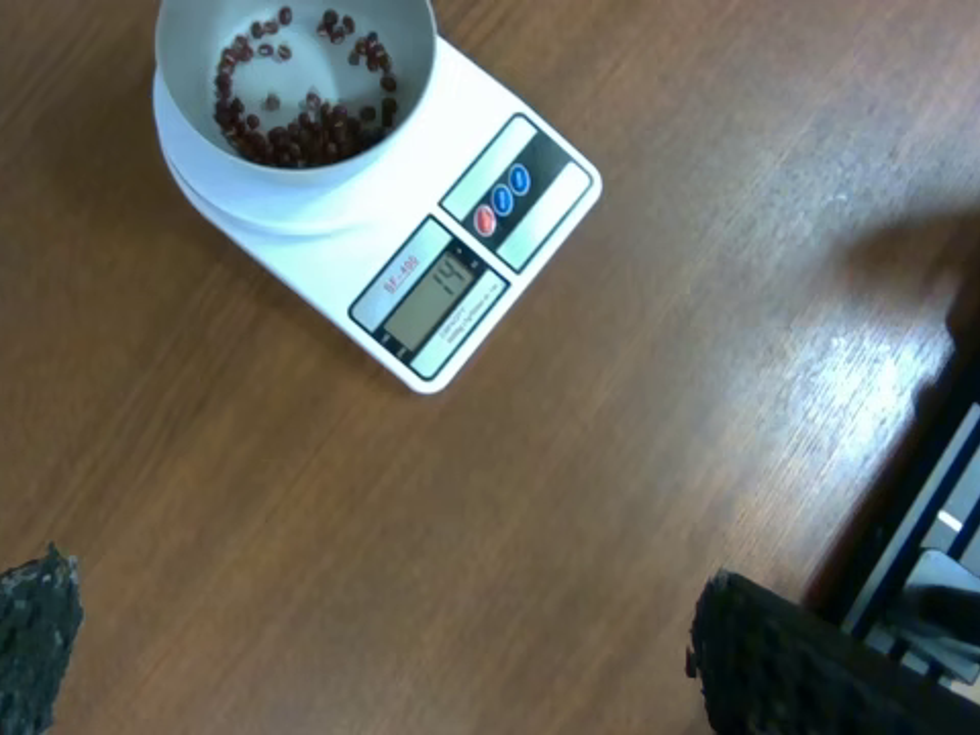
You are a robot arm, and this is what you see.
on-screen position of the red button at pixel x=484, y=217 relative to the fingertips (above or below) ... above
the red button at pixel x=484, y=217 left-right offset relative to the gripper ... right: 4.5 cm
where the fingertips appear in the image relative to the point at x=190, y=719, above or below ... above
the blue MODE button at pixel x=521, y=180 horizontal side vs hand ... right
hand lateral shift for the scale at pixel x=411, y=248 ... right: 0.7 cm
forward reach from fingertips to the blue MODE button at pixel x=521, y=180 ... 28.4 cm
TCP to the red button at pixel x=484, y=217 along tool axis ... 27.2 cm
